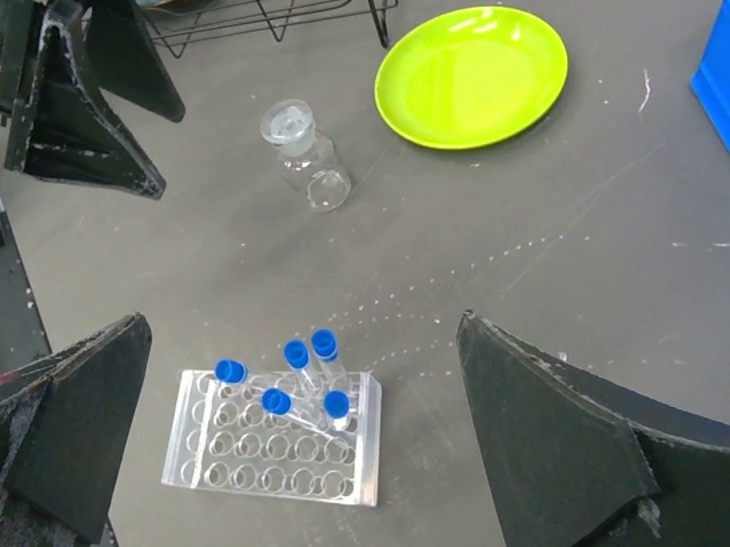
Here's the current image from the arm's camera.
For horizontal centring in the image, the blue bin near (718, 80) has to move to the left.
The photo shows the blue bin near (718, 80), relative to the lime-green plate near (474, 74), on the right.
